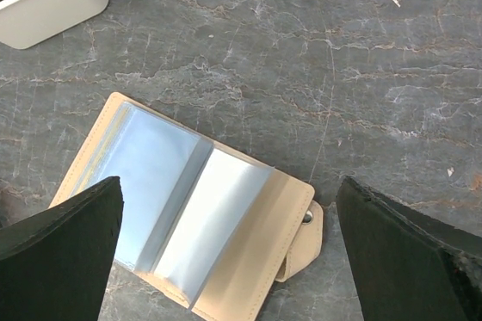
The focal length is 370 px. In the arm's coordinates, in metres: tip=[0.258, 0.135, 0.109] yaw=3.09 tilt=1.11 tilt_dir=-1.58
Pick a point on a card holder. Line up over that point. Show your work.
Card holder: pixel (249, 278)
Going straight down, the gripper lands at: (243, 197)
Error right in the picture ≈ 0.001 m
Error up in the picture ≈ -0.048 m
Picture right, in the arm's axes = (cos(yaw), sin(yaw)) = (cos(3.09), sin(3.09)) = (-0.999, 0.052)
Picture up, in the arm's axes = (-sin(yaw), cos(yaw)) = (-0.052, -0.999)
Move = error right × picture right + error up × picture up = 0.001 × (-0.999, 0.052) + (-0.048) × (-0.052, -0.999) = (0.001, 0.048) m
Goal = tip + move = (0.258, 0.135) + (0.001, 0.048) = (0.259, 0.183) m
Distance to move = √(0.001² + 0.048²) = 0.048 m
Already lined up (within 0.02 m)? 0.048 ≥ 0.02, so no
